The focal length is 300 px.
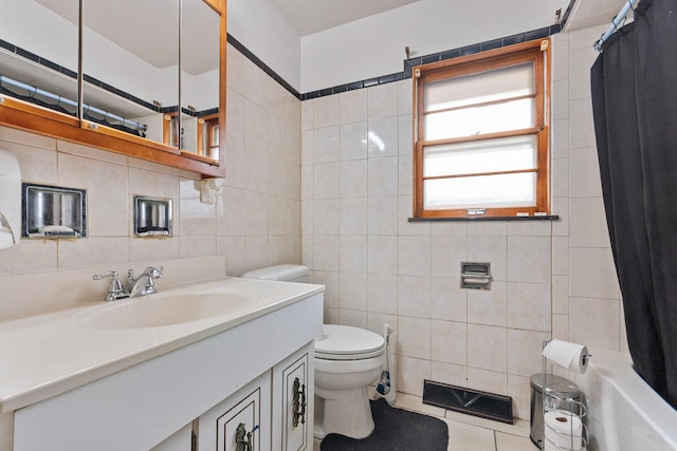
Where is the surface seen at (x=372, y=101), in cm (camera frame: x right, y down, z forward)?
(23, -83, 200)

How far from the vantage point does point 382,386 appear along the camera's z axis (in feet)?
6.13

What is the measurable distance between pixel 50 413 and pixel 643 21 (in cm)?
189

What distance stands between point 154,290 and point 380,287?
1.32 m

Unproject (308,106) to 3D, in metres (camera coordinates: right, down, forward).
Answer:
(-0.22, -0.88, 2.21)

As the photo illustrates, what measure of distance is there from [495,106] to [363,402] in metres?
1.84

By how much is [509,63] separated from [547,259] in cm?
114

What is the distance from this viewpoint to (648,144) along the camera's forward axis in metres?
1.00

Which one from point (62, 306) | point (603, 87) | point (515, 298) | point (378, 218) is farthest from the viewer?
point (378, 218)

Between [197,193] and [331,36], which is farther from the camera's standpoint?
[331,36]

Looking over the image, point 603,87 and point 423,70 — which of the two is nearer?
point 603,87

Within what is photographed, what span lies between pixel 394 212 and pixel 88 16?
5.33 feet

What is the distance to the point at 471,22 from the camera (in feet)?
5.80

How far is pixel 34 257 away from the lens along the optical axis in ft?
2.82

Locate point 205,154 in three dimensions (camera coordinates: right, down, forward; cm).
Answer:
(-58, -31, 132)

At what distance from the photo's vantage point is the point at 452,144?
6.19 feet

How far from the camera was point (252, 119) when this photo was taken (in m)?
1.71

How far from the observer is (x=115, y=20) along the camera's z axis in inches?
39.0

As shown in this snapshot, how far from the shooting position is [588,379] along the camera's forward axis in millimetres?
1398

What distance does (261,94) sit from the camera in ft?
5.88

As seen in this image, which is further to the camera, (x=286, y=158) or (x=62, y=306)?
(x=286, y=158)

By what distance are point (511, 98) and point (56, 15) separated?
2029 millimetres

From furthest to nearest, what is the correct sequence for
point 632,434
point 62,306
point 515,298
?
1. point 515,298
2. point 632,434
3. point 62,306
